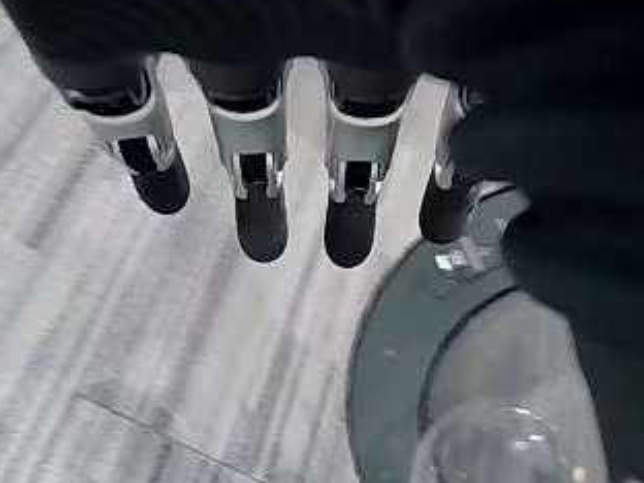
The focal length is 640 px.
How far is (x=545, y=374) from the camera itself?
408 mm

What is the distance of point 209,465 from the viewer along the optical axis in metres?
0.660

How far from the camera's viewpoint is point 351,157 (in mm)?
152

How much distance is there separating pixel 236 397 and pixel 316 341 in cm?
15.0

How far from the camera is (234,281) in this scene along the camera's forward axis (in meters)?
0.789

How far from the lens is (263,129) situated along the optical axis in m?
0.144

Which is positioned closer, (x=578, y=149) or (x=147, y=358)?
(x=578, y=149)

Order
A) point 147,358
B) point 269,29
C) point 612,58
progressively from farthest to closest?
point 147,358 → point 269,29 → point 612,58

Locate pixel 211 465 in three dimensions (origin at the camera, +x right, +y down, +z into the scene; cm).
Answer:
(-12.0, 24.0, 66.2)

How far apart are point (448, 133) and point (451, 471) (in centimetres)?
41.3

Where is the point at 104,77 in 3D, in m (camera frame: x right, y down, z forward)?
(-0.034, -0.024, 0.107)

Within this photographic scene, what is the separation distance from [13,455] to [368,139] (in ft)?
1.792

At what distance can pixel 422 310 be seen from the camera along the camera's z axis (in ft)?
1.531

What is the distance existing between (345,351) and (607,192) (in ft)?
2.646

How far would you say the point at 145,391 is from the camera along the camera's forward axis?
2.150ft

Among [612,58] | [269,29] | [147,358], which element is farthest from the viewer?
[147,358]

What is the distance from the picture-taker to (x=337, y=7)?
2.82 inches

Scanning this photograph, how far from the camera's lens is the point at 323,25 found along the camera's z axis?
0.249ft

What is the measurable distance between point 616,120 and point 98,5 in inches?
2.21

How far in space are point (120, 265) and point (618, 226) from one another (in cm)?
69.2

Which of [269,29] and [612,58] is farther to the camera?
[269,29]

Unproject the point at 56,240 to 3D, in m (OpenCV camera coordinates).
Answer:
(-0.272, 0.002, 0.677)

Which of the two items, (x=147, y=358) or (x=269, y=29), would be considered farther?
(x=147, y=358)
